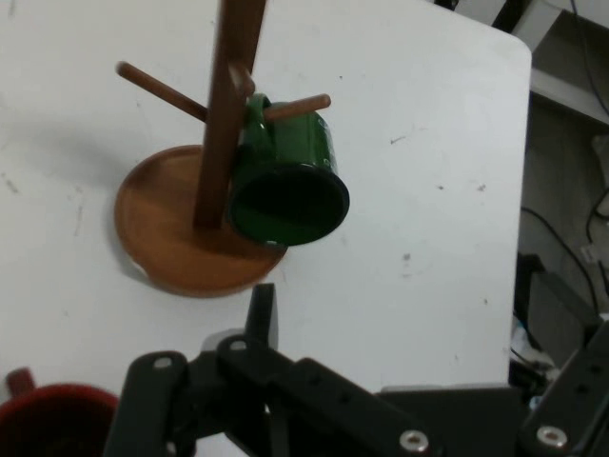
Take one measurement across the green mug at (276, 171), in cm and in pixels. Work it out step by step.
True span ~ 7.9 cm
Edge pixels: (235, 163), (345, 185)
Span in the image = sqrt((345 - 235)**2 + (185 - 163)**2) = 112 px
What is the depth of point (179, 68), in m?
0.599
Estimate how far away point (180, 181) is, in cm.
50.0
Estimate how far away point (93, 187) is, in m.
0.500
